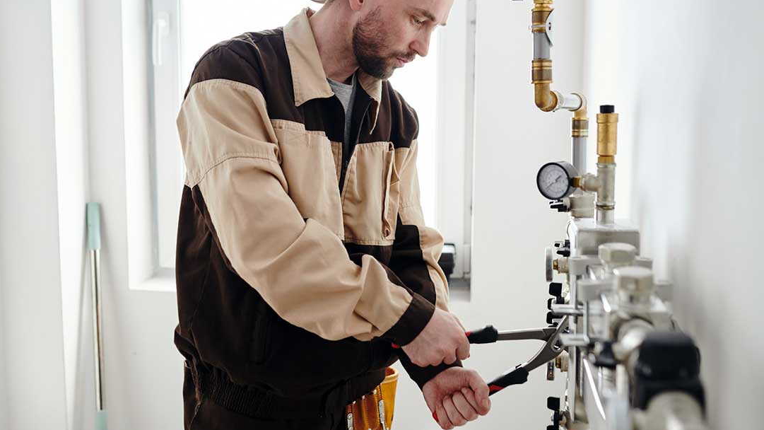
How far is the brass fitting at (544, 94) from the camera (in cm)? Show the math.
Opposite edges: (546, 81), (546, 112)
Physical size ≈ 5.3 cm
Size in the image = 112 - 81 = 31 px
Focal length ≈ 750 px
Distance from the camera = focal length × physical size / size in the image = 750 × 5.3 / 31 = 128.2 cm
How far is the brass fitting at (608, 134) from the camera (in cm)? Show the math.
Opposite edges: (607, 104), (607, 163)
Physical size ≈ 8.4 cm
Size in the image = 163 - 104 = 59 px
Distance from the camera = focal length × physical size / size in the image = 750 × 8.4 / 59 = 106.8 cm
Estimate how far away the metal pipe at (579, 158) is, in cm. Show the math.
Opposite edges: (580, 136), (579, 175)
Physical size ≈ 6.6 cm
Size in the image = √((580 - 579)² + (175 - 136)²) = 39 px
Distance from the camera = focal length × physical size / size in the image = 750 × 6.6 / 39 = 126.9 cm
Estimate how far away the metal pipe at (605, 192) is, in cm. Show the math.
Opposite edges: (606, 163), (605, 224)
Physical size ≈ 8.6 cm
Size in the image = √((606 - 605)² + (224 - 163)²) = 61 px
Distance from the camera = focal length × physical size / size in the image = 750 × 8.6 / 61 = 105.7 cm
